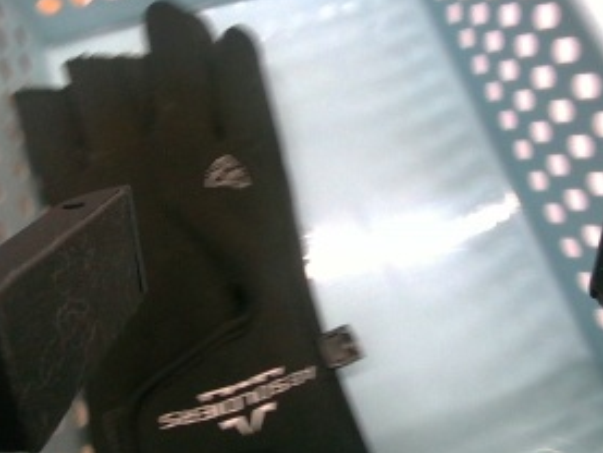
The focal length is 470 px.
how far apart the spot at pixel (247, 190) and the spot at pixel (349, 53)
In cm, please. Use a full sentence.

In the real scene, the spot at pixel (247, 190) and the spot at pixel (349, 53) are separated by 10.0 centimeters, point to point.

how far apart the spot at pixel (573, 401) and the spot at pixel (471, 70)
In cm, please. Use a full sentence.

In the real scene, the spot at pixel (573, 401) and the spot at pixel (471, 70) are separated by 14.8 centimeters, point to point.

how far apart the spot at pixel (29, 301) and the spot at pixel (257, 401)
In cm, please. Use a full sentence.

In the real scene, the spot at pixel (29, 301) and the spot at pixel (257, 401) are separated by 10.3 centimeters, point to point.

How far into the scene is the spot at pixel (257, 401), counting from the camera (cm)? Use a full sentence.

From the lens, the spot at pixel (257, 401) is about 15.1 centimeters away.

